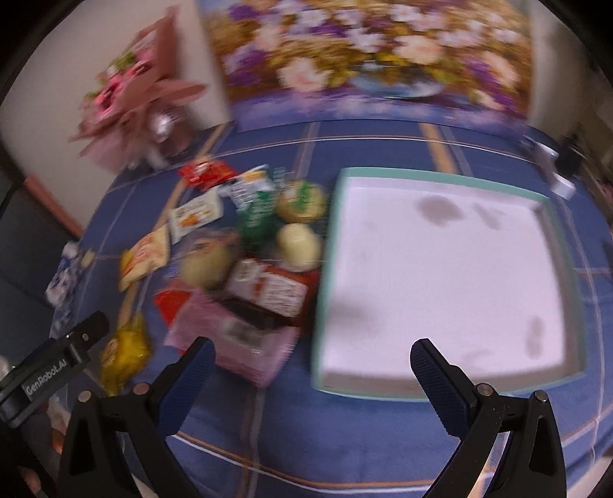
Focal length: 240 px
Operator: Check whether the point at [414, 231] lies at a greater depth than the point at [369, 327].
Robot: Yes.
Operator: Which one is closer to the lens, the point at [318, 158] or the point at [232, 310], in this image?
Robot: The point at [232, 310].
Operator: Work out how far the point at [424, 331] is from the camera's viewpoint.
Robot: 18.2 centimetres.
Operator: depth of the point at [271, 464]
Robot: 15.2 centimetres.
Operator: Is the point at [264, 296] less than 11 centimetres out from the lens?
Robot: No.
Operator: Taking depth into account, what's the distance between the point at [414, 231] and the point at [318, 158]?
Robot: 18.0 centimetres.
